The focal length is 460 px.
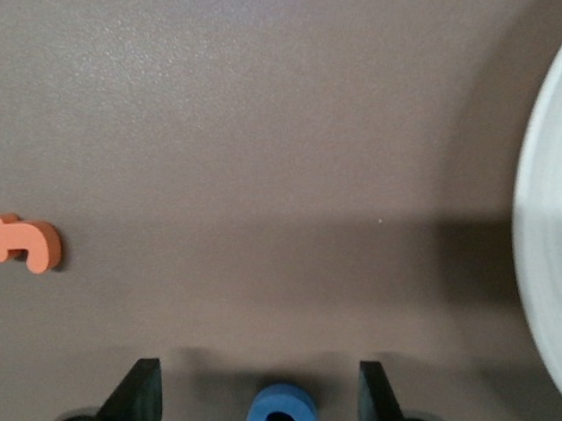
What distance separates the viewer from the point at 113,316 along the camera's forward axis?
0.172 m

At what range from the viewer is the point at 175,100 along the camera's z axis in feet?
0.526

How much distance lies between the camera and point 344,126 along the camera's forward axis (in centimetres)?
15.5

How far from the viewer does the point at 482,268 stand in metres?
0.155

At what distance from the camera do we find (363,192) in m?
0.157

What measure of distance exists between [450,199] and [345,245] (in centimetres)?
3.9

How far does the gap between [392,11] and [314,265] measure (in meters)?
0.089

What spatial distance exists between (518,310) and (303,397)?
0.266 ft

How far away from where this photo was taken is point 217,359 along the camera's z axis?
16.9 centimetres

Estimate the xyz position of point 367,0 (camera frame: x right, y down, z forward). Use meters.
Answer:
(0.028, -0.069, 0.150)

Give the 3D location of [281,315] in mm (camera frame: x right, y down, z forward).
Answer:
(0, 38, 165)

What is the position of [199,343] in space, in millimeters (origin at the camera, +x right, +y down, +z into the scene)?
(-30, 49, 169)

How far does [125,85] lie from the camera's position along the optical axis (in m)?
0.161

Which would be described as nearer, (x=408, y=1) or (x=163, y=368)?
(x=408, y=1)

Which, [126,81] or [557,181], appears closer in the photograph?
[557,181]

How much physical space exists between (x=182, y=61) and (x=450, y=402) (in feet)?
0.500

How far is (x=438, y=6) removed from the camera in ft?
0.485

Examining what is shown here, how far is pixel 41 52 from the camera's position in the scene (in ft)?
0.535

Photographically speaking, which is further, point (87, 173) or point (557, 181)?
point (87, 173)

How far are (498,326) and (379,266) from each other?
0.046m

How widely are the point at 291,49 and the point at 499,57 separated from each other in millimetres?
68
